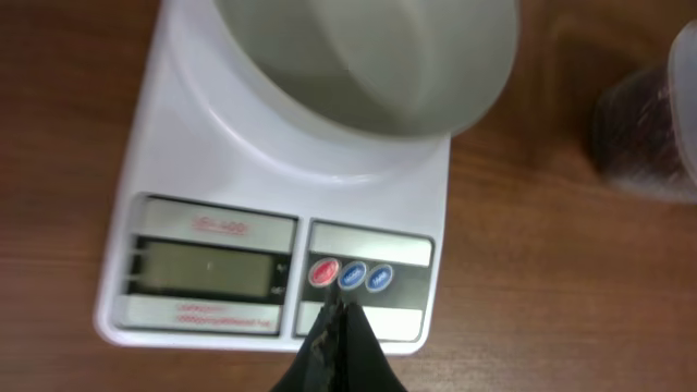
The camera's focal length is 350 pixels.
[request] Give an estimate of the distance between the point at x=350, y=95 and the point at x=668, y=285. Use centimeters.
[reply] 30.9 centimeters.
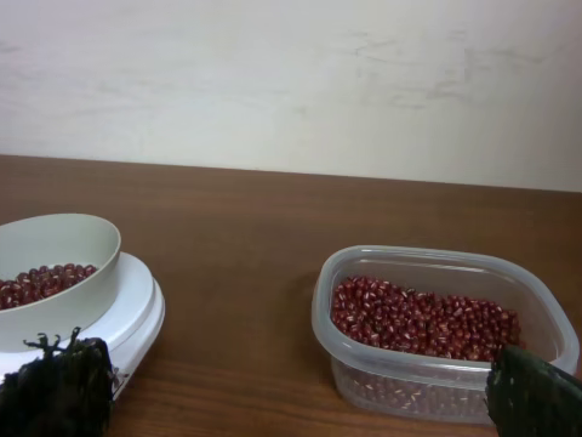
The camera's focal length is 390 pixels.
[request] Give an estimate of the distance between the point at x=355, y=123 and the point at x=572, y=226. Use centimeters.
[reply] 31.9 centimeters.
